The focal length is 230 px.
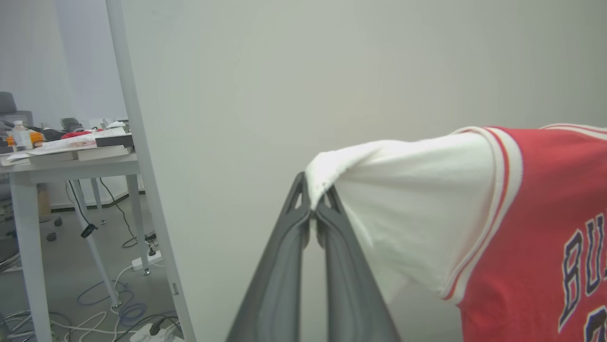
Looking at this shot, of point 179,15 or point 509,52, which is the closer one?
point 179,15

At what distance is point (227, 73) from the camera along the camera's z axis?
1.479ft

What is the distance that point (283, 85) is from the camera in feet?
1.510

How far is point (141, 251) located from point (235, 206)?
1.253 metres

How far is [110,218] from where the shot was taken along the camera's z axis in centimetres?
218.9

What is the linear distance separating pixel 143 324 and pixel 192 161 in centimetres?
95.7

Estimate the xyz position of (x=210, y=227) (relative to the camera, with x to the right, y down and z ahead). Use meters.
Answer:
(-0.203, 0.144, 0.515)

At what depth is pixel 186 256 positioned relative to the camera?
0.528m

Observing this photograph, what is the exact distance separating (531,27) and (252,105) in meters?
0.612

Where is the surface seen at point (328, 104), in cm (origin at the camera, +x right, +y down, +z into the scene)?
(5.4, -11.9, 47.2)

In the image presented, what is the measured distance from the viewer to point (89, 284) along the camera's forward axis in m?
1.240

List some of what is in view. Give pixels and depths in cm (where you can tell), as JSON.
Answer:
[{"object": "cluttered white desk", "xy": [71, 161], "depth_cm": 52.8}, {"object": "floor", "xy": [104, 306], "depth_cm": 107.2}, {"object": "pale post", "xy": [142, 166], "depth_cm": 48.4}, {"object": "garment", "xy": [427, 200]}]

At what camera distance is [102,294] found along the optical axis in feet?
3.784

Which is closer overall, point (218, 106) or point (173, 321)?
point (218, 106)

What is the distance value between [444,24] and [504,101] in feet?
0.711

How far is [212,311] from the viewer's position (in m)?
0.562

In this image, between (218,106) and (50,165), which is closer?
(218,106)

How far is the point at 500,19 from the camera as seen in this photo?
45.6 cm
